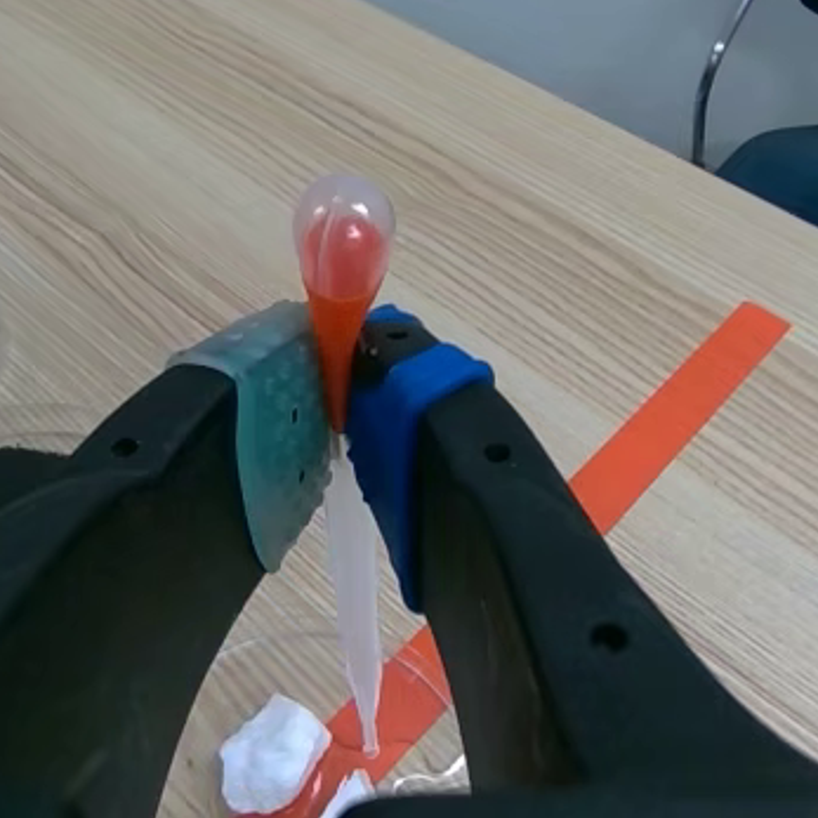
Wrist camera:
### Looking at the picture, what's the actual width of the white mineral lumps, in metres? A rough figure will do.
~0.03 metres

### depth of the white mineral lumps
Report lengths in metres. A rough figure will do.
~0.22 metres

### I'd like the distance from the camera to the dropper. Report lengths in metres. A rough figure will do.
~0.09 metres

